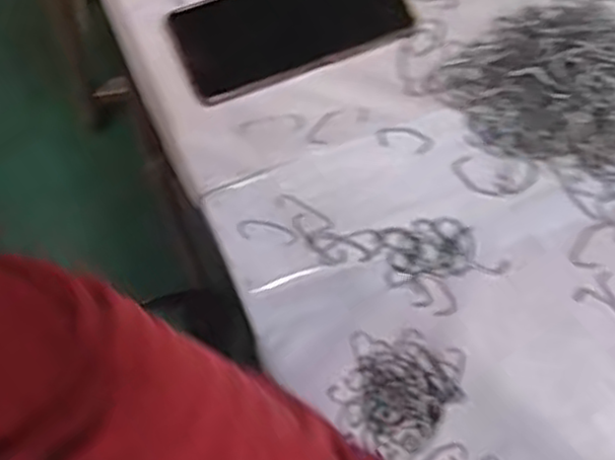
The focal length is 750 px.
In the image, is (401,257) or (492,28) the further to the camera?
(492,28)

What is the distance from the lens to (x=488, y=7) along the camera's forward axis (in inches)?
22.18

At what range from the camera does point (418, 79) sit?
537mm

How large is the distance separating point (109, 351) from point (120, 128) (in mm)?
1011

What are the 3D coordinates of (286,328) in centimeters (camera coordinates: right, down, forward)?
(-1.4, 6.1, 47.4)

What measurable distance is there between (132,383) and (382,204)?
0.801 ft

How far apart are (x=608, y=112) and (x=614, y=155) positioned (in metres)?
0.03

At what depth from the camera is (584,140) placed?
0.52 meters

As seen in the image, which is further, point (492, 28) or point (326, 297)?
point (492, 28)

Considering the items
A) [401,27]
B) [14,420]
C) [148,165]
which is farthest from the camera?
[148,165]

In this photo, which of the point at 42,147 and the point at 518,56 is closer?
the point at 518,56

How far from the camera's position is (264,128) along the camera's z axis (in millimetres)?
512

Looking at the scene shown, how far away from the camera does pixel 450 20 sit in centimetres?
55.6

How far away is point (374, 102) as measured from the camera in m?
0.53

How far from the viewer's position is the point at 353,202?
1.651 feet

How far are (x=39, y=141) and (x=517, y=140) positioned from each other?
95.6cm

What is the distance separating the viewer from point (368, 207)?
0.50 m

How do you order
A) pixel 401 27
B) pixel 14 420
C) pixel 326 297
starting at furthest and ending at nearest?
1. pixel 401 27
2. pixel 326 297
3. pixel 14 420

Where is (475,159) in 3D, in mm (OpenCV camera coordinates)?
(110, -47, 521)

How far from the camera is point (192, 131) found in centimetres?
50.2

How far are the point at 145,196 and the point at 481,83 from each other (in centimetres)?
72.7

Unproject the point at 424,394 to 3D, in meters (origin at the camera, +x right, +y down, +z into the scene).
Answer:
(0.068, 0.098, 0.465)

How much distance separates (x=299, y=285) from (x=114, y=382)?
19.5 cm
